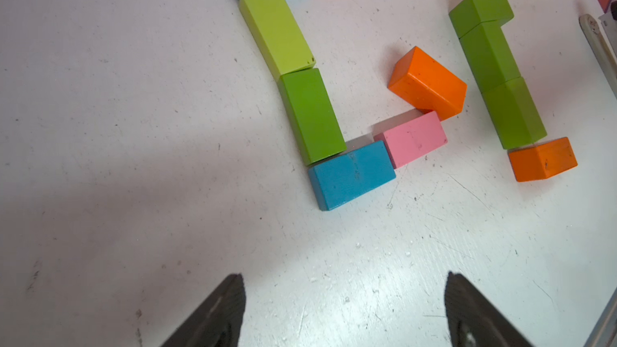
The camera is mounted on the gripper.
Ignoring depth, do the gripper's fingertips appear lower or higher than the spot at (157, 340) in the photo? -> The gripper's fingertips are higher in the photo.
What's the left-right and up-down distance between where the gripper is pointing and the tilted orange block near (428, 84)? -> Adjust 6.9 centimetres right and 2.3 centimetres up.
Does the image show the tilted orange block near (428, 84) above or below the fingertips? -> In the image, the tilted orange block near (428, 84) is above the fingertips.
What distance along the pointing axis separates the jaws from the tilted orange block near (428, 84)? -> About 15.3 centimetres, forward only.
